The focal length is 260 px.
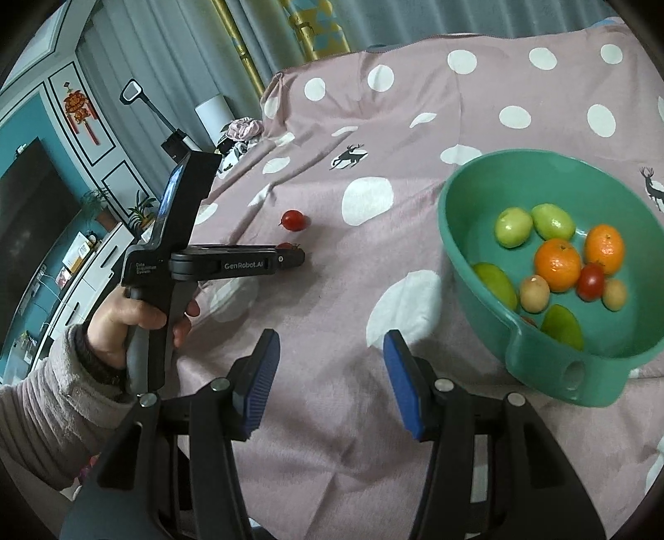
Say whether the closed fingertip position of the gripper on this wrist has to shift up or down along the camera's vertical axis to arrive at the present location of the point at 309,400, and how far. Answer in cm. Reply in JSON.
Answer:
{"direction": "down", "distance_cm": 5.3}

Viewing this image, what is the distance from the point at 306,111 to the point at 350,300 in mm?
617

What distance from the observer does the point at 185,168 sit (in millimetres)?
154

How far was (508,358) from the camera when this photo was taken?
0.086 metres

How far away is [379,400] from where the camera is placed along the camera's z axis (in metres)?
0.126

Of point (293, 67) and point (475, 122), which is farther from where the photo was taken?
point (293, 67)

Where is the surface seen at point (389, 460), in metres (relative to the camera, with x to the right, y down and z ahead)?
(0.029, 0.099, 0.105)

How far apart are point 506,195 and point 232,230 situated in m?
0.338

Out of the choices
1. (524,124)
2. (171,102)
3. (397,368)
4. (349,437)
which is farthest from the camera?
(171,102)

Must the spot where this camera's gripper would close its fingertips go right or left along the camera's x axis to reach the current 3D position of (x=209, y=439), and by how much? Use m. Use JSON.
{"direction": "left", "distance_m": 0.034}

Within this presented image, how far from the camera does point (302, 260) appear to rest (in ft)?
0.887

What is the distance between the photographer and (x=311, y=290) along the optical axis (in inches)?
9.73

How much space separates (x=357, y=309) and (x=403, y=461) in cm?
12.6

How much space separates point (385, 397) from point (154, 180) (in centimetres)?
259.2

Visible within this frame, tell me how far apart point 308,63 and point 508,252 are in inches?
27.55

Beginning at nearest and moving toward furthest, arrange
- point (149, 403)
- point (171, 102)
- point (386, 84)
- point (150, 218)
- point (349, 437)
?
point (149, 403) → point (349, 437) → point (386, 84) → point (171, 102) → point (150, 218)

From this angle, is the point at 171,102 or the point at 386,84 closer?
the point at 386,84

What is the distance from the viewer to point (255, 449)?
0.398 ft

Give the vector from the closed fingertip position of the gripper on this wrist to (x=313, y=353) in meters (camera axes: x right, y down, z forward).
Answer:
(-0.017, 0.029, 0.067)

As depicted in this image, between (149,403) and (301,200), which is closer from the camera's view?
(149,403)

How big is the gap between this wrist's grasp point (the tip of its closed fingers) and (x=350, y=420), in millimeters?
50

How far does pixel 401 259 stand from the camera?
215mm

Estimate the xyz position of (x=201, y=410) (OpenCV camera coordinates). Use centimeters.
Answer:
(-4.0, 4.2, 6.1)

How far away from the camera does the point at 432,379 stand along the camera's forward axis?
0.261 ft

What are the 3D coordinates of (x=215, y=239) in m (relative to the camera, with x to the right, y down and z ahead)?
(-0.202, -0.056, 0.400)

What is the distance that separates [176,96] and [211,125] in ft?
1.709

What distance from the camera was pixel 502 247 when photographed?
0.643ft
